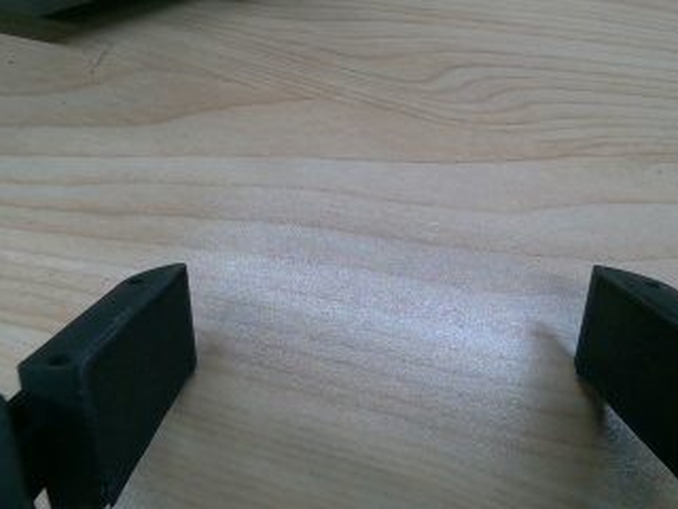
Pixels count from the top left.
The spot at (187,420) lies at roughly 81 mm from the camera.
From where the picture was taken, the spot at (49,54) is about 127 mm away.
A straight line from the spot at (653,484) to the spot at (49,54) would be 170 mm long.
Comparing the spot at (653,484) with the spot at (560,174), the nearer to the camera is the spot at (653,484).
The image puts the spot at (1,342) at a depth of 88 mm.
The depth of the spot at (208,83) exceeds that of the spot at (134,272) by 27 mm.
